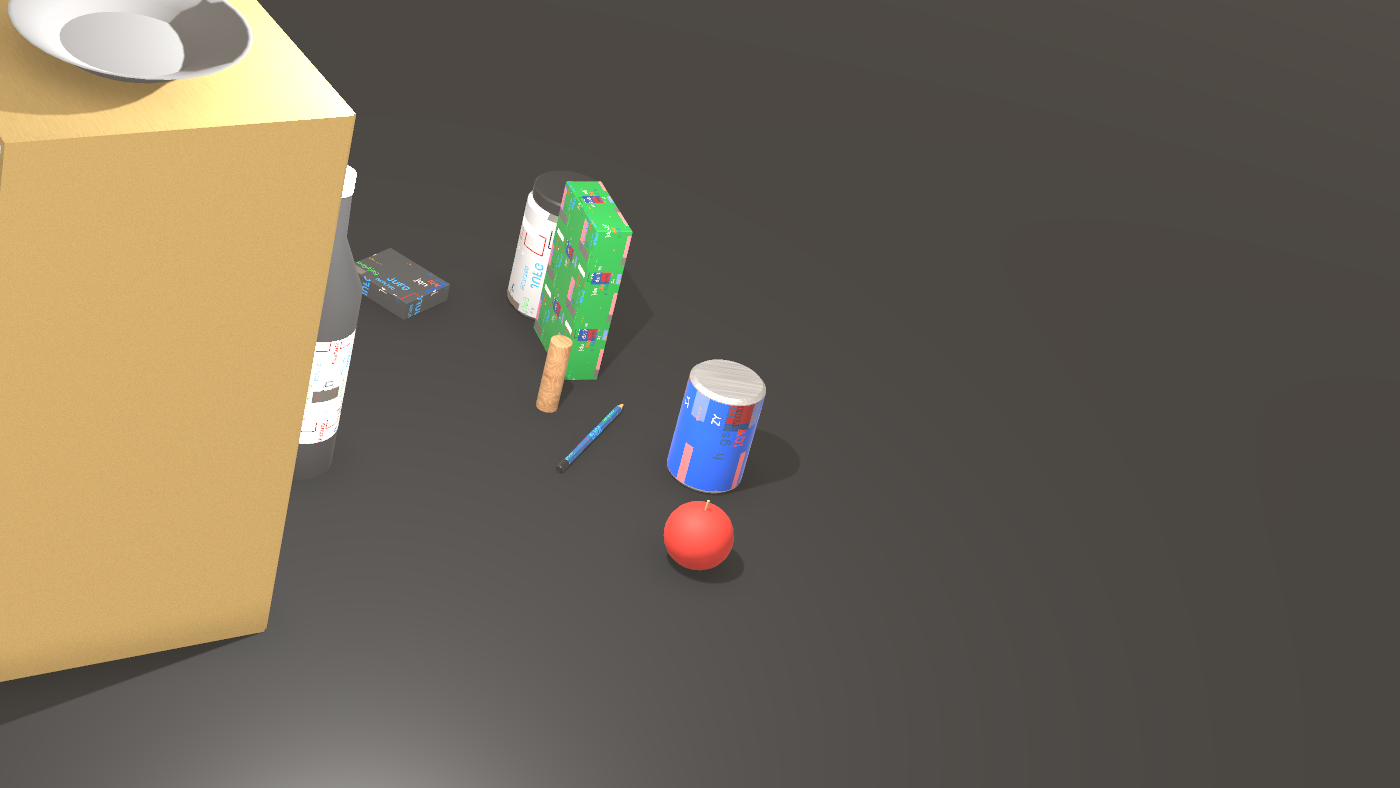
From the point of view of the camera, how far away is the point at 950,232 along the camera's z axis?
10.240 ft

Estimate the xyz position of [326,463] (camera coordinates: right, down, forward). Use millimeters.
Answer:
(-341, 63, 2449)

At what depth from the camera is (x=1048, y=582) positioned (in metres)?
2.567

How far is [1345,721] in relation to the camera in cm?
248.7

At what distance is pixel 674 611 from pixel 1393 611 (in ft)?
2.485

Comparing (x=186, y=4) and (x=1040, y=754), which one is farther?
(x=1040, y=754)

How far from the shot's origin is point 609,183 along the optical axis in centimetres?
303.5

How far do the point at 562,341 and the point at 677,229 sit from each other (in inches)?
16.97

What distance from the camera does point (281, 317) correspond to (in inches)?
81.16

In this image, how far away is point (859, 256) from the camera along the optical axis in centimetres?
302.3

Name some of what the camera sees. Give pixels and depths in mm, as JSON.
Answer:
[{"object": "pencil", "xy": [588, 439], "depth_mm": 2582}, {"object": "box", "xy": [400, 284], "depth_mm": 2714}]

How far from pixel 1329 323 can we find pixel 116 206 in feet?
5.519

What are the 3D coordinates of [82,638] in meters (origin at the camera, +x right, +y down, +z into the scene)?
(-0.493, 0.195, 2.144)

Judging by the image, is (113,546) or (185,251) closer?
(185,251)

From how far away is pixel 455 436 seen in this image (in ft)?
8.363

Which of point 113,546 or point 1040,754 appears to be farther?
point 1040,754

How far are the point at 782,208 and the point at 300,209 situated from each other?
3.739 feet

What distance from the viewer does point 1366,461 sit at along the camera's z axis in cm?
289.5
